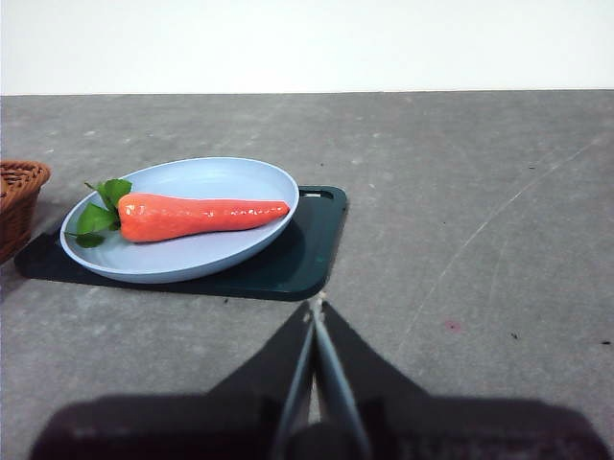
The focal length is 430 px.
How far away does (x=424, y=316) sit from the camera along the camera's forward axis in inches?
11.55

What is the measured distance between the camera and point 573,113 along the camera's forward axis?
59.2cm

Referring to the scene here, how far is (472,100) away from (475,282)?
1.448 feet

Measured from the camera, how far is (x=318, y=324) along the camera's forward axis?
0.111 m

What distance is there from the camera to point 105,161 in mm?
556

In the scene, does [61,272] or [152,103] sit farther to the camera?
[152,103]

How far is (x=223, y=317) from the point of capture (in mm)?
306

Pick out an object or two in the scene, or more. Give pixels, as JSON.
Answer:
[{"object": "plate", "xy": [192, 258]}]

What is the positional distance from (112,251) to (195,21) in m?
0.519

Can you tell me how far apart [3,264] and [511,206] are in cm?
45.5

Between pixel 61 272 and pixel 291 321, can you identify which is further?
pixel 61 272

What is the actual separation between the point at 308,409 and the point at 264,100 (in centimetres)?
68.8

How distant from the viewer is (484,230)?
0.372 metres

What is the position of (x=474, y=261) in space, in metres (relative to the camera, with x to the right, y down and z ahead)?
(0.125, 0.025, 0.339)

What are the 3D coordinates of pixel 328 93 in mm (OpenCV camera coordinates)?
(24, -236, 753)

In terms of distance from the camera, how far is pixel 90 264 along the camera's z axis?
310mm

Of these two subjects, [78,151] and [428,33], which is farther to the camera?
[428,33]

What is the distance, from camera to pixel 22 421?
0.803 feet
